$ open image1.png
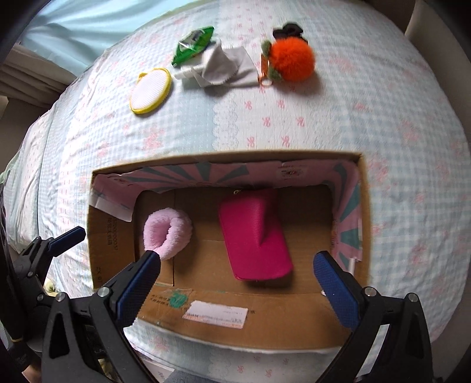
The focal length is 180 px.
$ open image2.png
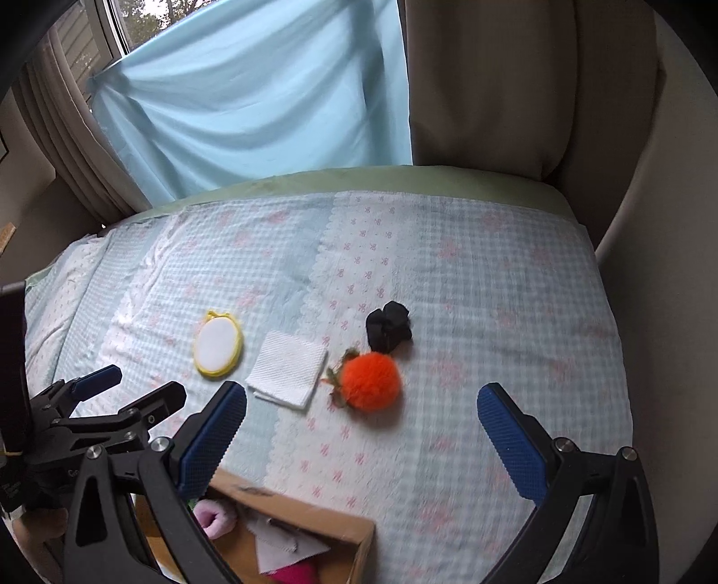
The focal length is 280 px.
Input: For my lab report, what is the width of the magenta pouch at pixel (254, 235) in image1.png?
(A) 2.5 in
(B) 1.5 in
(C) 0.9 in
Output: (A) 2.5 in
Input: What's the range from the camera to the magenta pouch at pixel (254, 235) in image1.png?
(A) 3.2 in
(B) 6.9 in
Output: (B) 6.9 in
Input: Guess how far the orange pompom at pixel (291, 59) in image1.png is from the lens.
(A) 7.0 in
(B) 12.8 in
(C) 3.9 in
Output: (A) 7.0 in
